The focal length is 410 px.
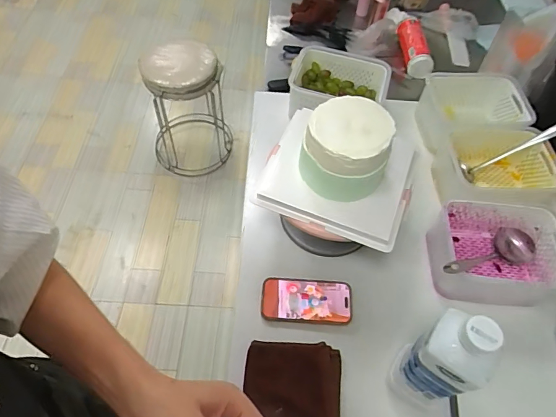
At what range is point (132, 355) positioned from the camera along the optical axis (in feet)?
1.210

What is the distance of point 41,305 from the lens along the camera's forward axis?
38.4 centimetres

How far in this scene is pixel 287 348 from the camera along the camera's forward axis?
0.639 m

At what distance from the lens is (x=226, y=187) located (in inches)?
67.77

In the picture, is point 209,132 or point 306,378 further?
point 209,132

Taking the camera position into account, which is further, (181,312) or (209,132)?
(209,132)

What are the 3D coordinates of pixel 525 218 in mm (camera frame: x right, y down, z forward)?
(437, 17, 719)

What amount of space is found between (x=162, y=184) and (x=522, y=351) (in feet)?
4.672

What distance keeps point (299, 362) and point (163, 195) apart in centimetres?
122.9

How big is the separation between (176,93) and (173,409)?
4.132ft

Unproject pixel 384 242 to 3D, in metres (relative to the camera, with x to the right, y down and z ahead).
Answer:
(0.157, 0.050, 0.603)

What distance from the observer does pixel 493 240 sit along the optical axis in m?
0.760

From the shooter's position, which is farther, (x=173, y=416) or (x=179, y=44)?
(x=179, y=44)

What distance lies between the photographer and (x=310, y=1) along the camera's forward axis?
1.144 meters

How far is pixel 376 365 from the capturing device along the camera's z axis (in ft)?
2.092

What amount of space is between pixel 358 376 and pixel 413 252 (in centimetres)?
25.3

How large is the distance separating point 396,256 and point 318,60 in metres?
0.466

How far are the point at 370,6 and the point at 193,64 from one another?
66.3 cm

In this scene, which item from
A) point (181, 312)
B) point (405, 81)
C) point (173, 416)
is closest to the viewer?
point (173, 416)

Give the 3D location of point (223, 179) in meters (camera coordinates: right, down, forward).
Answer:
(-0.231, -0.123, 1.737)

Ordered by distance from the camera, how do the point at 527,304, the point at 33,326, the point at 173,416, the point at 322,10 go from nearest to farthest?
the point at 173,416, the point at 33,326, the point at 527,304, the point at 322,10

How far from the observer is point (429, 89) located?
925 millimetres

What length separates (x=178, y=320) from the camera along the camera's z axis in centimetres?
145.1
